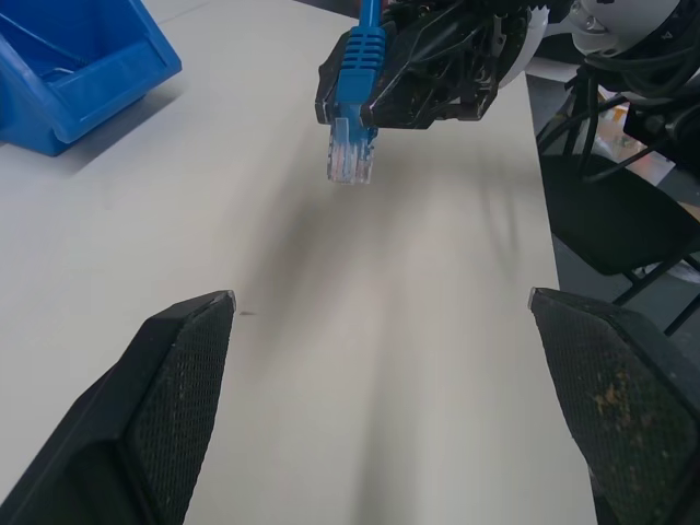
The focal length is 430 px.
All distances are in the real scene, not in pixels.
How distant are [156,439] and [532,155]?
39.9cm

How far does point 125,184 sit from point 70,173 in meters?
0.032

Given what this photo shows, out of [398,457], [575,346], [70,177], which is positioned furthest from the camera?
[70,177]

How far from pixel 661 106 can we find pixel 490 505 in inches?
11.10

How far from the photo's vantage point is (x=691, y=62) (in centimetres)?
23.3

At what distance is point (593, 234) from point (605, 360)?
0.949 m

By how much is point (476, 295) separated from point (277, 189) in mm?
140

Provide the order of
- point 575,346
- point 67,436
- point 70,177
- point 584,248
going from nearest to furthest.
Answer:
point 67,436 < point 575,346 < point 70,177 < point 584,248

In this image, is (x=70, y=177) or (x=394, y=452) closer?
(x=394, y=452)

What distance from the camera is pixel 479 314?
23.7 cm

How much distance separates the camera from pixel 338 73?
13.5 centimetres

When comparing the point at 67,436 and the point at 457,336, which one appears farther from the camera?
the point at 457,336

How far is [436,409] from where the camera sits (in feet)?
0.629

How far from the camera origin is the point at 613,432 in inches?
2.79

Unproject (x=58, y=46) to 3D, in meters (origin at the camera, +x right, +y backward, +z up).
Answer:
(-0.222, -0.324, 0.167)

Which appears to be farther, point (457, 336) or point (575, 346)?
point (457, 336)

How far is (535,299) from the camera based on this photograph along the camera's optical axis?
0.105 metres

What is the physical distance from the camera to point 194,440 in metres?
0.076

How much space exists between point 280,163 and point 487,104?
163 mm

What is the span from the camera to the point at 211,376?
0.288ft

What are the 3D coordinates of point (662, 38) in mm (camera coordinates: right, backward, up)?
(175, -237, 127)

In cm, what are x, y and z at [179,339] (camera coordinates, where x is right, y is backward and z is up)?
(-2.8, -7.2, -1.3)

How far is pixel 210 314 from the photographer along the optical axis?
0.088 metres
